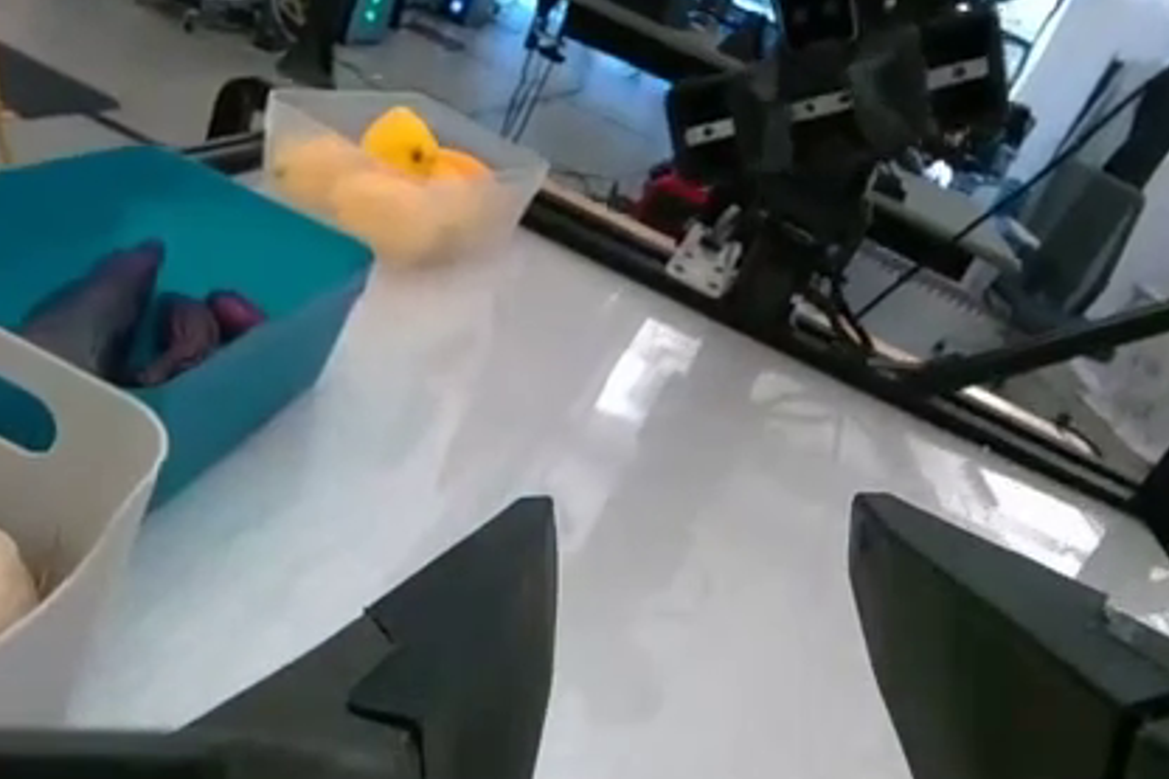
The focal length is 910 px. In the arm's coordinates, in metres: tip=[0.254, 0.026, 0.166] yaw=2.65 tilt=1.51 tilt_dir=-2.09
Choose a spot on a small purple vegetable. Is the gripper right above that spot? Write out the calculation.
Small purple vegetable: pixel (186, 316)
Spot straight below the gripper: below the image
Offset right in the image: about -0.156 m
Offset up in the image: about 0.286 m
Image right, in the arm's axes = (cos(yaw), sin(yaw)) = (cos(2.65), sin(2.65)) = (-0.882, 0.472)
Image up, in the arm's axes = (-sin(yaw), cos(yaw)) = (-0.472, -0.882)
Move = offset right * image right + offset up * image up = -0.156 * (-0.882, 0.472) + 0.286 * (-0.472, -0.882) = (0.003, -0.326) m
New position = tip + move = (0.254, 0.026) + (0.003, -0.326) = (0.257, -0.300) m
Length of the move = sqrt(0.003^2 + (-0.326)^2) = 0.326 m
Lined up (within 0.02 m)? 0.326 >= 0.02, so no
